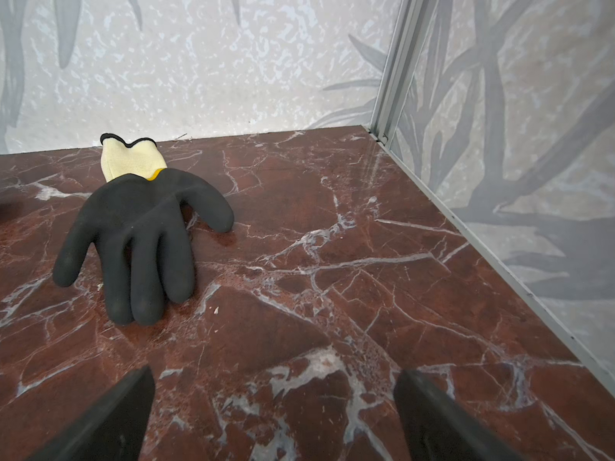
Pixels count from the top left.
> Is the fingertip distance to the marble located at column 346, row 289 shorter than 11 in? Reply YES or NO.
YES
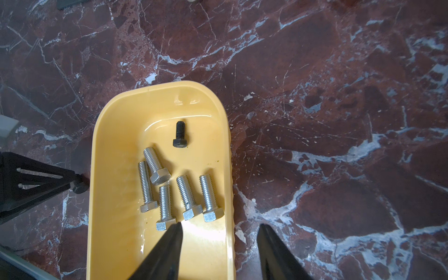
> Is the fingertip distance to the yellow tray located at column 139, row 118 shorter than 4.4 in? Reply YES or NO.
NO
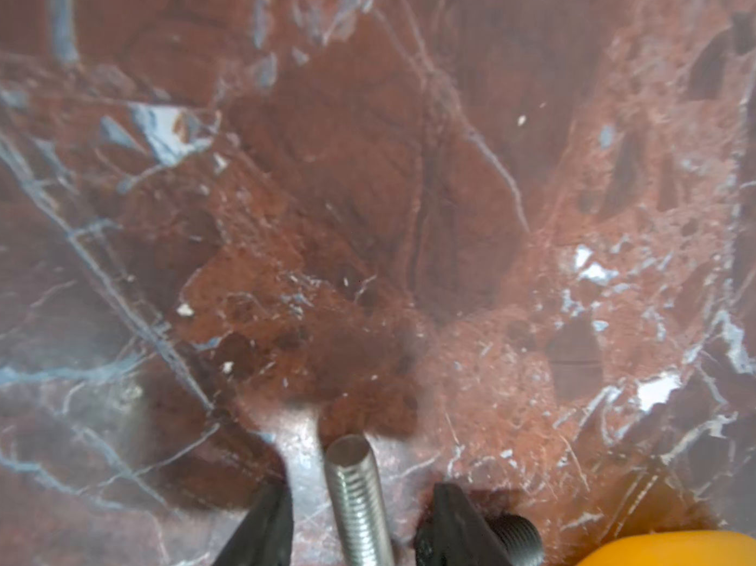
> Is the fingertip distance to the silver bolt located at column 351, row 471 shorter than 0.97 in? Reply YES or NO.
YES
